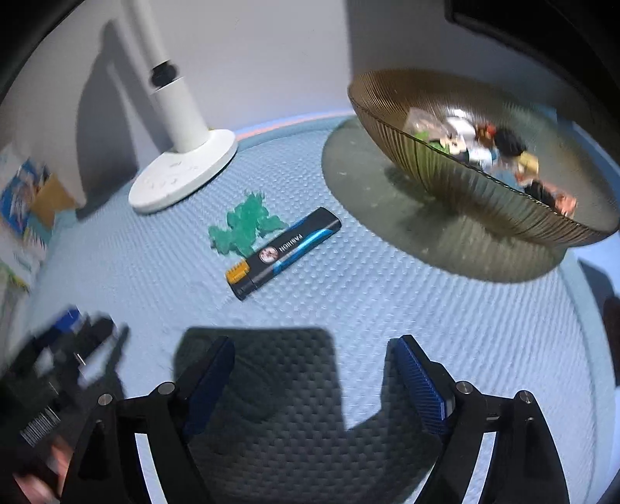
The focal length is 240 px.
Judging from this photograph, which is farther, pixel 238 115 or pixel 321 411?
pixel 238 115

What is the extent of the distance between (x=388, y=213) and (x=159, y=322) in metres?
0.185

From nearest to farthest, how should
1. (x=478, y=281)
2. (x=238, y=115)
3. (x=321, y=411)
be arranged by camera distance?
(x=321, y=411)
(x=478, y=281)
(x=238, y=115)

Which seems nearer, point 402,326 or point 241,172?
point 402,326

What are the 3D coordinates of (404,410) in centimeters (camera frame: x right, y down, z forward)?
(4.6, 6.9, 9.9)

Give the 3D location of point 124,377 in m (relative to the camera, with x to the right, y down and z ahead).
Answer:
(-0.140, 0.078, 0.125)

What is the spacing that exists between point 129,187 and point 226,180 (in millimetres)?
203

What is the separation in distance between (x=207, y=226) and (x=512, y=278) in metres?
0.241

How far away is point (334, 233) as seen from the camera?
0.522 feet

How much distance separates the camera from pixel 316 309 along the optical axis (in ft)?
0.443

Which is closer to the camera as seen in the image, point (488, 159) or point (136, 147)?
point (488, 159)

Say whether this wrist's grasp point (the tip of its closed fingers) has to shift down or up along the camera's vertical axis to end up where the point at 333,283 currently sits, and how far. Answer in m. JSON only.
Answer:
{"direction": "up", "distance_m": 0.030}

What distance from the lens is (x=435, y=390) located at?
68 millimetres

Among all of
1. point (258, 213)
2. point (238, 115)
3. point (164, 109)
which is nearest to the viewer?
point (258, 213)

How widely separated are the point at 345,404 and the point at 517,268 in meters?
0.151

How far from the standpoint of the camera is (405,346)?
0.100m

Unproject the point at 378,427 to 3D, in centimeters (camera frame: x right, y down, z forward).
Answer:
(3.3, 7.6, 9.7)

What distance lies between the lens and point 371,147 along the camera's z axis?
21.1 cm

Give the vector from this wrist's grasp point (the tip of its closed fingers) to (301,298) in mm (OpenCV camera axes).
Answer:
(-7, -22, 10)

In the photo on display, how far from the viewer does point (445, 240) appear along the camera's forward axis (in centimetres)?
14.6

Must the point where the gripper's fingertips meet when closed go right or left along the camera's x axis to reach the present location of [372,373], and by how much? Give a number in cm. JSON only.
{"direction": "right", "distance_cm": 3.0}

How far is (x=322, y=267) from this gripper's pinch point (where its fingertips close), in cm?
4.5

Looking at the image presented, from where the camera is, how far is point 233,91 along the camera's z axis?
251 millimetres

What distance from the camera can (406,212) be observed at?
0.163 metres

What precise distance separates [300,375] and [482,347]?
0.104 m

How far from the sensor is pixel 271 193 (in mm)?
194

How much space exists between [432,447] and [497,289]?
10.5 cm
